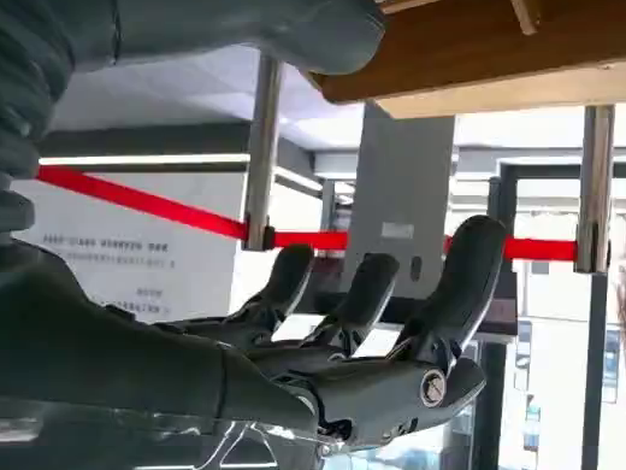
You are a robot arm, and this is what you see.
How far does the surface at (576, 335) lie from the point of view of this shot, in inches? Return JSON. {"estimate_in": 117.8}
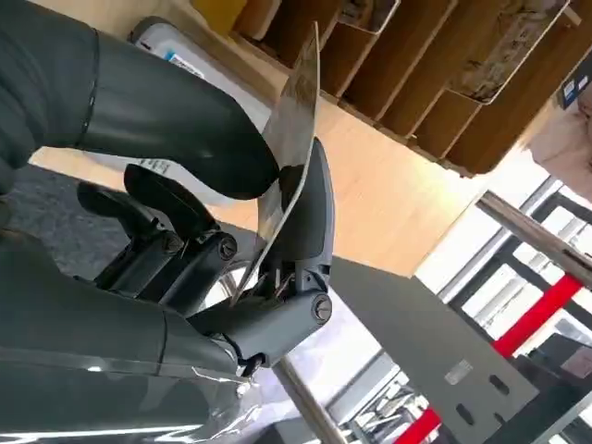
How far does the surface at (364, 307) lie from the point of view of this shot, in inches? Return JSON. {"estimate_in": 44.9}
